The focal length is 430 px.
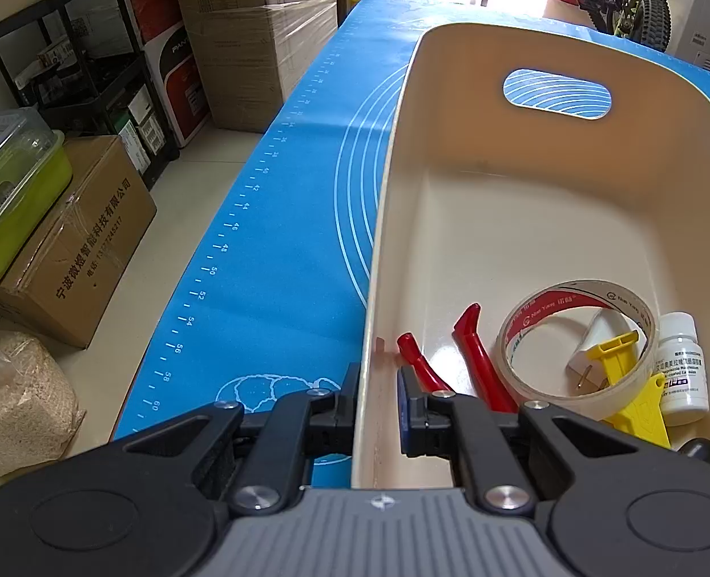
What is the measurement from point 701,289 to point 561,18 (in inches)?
74.52

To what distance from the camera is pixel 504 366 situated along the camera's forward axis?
0.205 meters

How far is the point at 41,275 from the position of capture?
60.1 cm

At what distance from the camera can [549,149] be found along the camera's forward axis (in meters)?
0.277

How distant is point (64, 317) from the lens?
0.674 metres

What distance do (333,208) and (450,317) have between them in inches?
4.50

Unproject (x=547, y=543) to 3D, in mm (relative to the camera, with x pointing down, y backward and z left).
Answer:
(36, -47, -26)

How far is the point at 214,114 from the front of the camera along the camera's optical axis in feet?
3.410

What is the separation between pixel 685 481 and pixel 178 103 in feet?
3.788

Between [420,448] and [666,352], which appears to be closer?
[420,448]

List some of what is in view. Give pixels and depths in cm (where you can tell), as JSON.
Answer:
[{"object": "tape roll", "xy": [577, 339]}, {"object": "white pill bottle", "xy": [680, 362], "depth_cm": 18.1}, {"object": "blue mat", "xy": [281, 242], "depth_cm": 28.2}, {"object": "cream bin", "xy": [497, 71], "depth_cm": 24.3}, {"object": "black shelf", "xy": [87, 71], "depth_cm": 67.6}]

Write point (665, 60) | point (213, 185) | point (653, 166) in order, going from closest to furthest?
point (653, 166) < point (665, 60) < point (213, 185)

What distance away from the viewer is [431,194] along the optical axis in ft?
0.949

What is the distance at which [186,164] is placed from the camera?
100.8 centimetres

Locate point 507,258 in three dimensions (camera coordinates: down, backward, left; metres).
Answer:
(-0.019, -0.263, -0.098)

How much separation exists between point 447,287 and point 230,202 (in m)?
0.170

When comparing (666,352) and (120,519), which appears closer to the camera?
(120,519)

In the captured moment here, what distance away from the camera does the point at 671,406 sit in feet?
0.562
